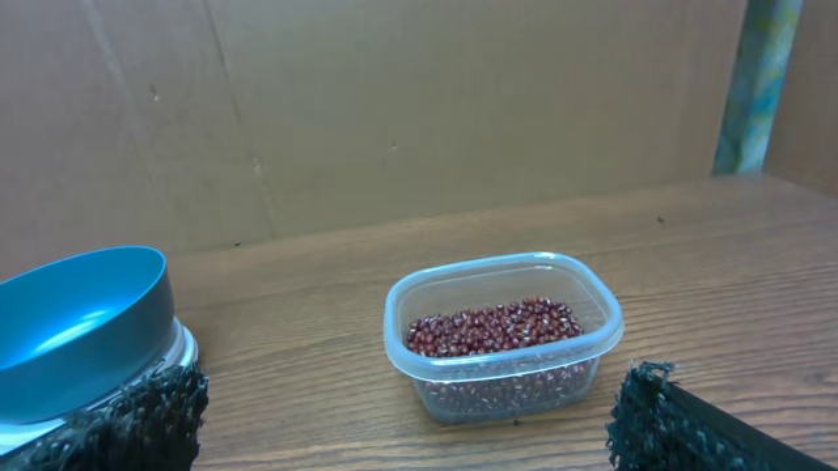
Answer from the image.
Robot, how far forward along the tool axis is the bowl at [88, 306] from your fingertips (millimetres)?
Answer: 261 millimetres along the approach axis.
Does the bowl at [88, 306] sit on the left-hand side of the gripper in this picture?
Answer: yes
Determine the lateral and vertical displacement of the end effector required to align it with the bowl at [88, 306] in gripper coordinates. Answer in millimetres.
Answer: You'd move 312 millimetres to the left and 158 millimetres down.
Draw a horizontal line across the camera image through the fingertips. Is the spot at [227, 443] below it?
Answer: Yes.
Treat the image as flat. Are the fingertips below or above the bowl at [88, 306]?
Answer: In the image, the fingertips are below the bowl at [88, 306].
